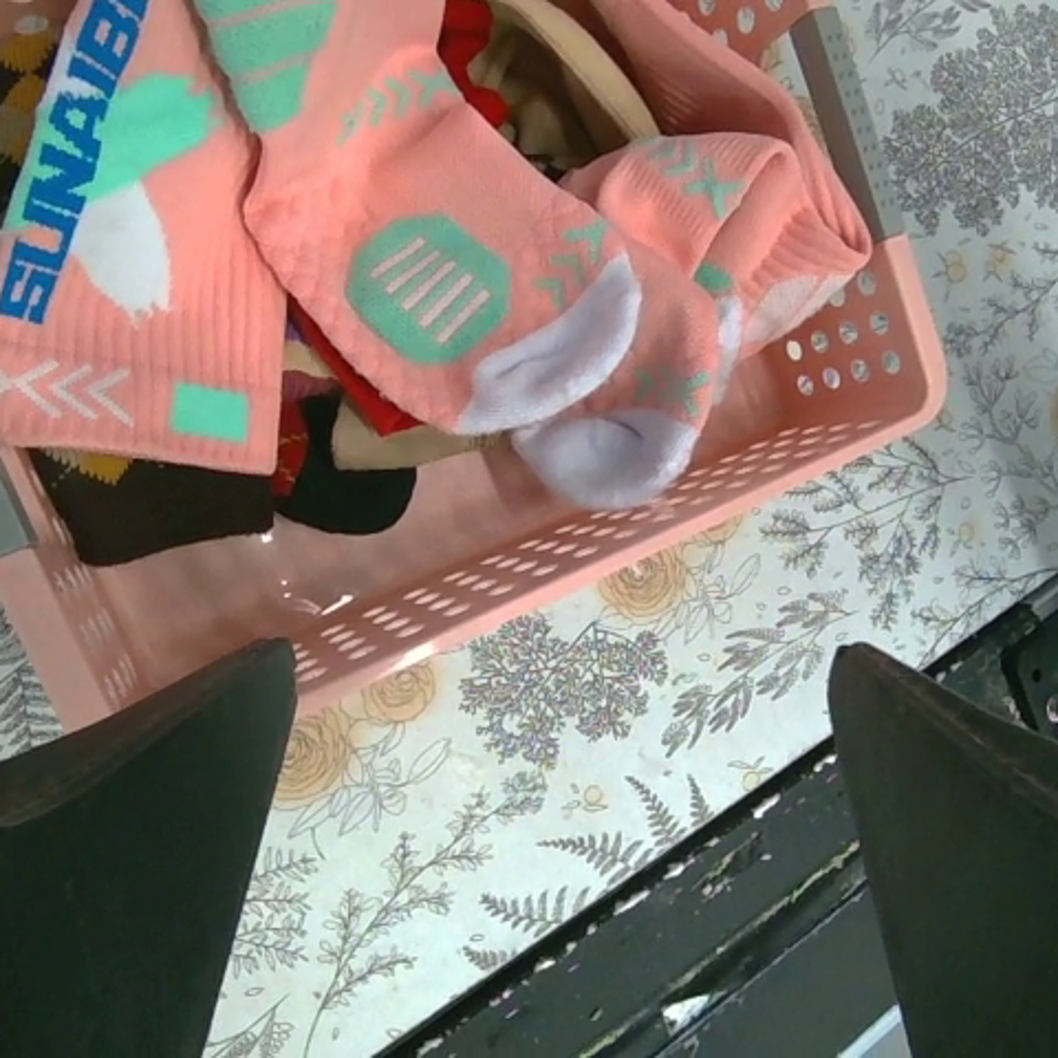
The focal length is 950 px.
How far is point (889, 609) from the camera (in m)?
0.431
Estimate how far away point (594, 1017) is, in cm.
37.1
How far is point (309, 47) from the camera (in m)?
0.254
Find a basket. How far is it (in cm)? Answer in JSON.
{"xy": [823, 375], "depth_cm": 37.2}
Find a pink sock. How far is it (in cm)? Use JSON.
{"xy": [446, 263], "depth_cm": 29.7}
